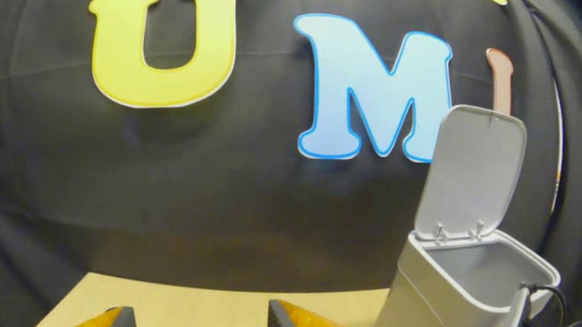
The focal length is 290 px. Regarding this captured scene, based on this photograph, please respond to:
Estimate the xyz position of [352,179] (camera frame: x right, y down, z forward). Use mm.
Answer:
(128, 35, 580)

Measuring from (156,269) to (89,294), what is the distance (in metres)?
0.18

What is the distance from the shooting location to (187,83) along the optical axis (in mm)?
497

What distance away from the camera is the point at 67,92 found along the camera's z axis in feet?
1.48

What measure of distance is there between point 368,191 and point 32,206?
793 mm

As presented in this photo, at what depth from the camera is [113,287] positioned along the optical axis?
513 mm

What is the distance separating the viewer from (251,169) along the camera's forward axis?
0.55m

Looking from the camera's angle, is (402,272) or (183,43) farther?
(183,43)

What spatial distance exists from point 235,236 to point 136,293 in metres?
0.28

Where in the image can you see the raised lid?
(473,170)

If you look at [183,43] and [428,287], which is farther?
[183,43]

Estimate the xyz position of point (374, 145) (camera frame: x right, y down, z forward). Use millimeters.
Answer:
(176, -41, 575)

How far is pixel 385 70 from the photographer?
564 mm

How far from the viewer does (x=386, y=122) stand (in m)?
0.58

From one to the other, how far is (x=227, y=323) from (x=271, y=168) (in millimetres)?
379

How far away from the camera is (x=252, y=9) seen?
0.52 metres

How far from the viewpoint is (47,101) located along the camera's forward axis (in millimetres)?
443

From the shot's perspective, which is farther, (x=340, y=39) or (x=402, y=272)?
(x=340, y=39)
